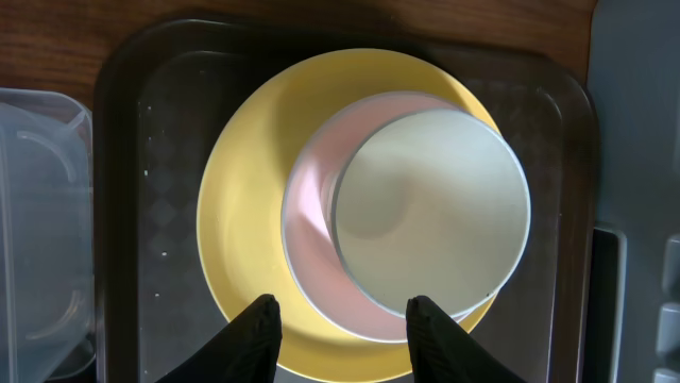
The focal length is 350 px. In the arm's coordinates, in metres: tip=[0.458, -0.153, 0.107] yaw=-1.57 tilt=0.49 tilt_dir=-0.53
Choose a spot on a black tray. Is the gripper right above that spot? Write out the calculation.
Black tray: pixel (187, 68)
Where the gripper would land: (302, 260)
Gap right in the picture ~ -0.056 m
Gap up in the picture ~ 0.095 m
Picture right, in the arm's axes = (cos(yaw), sin(yaw)) = (cos(-1.57), sin(-1.57)) = (0.001, -1.000)
Picture up, in the arm's axes = (-sin(yaw), cos(yaw)) = (1.000, 0.001)
Move = gap right * picture right + gap up * picture up = -0.056 * (0.001, -1.000) + 0.095 * (1.000, 0.001) = (0.095, 0.056) m
Goal = tip + move = (0.458, -0.153) + (0.095, 0.056) = (0.553, -0.097) m
Distance to move = sqrt(0.095**2 + 0.056**2) = 0.110 m
Lined up (within 0.02 m)? 0.110 >= 0.02, so no
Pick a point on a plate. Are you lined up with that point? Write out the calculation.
Plate: pixel (272, 126)
Where the gripper would land: (302, 260)
Gap right in the picture ~ -0.012 m
Gap up in the picture ~ 0.065 m
Picture right, in the arm's axes = (cos(yaw), sin(yaw)) = (cos(-1.57), sin(-1.57)) = (0.001, -1.000)
Picture up, in the arm's axes = (-sin(yaw), cos(yaw)) = (1.000, 0.001)
Move = gap right * picture right + gap up * picture up = -0.012 * (0.001, -1.000) + 0.065 * (1.000, 0.001) = (0.065, 0.012) m
Goal = tip + move = (0.458, -0.153) + (0.065, 0.012) = (0.523, -0.141) m
Distance to move = sqrt(0.065**2 + 0.012**2) = 0.066 m
Lined up (within 0.02 m)? 0.066 >= 0.02, so no
